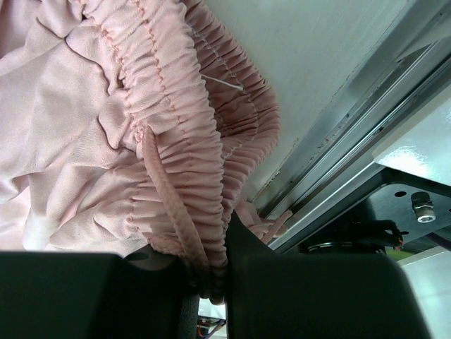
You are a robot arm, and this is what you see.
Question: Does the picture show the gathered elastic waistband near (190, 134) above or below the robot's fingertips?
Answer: above

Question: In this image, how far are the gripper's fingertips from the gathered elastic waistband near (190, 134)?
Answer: 0.062 meters

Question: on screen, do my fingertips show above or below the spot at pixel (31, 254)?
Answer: above

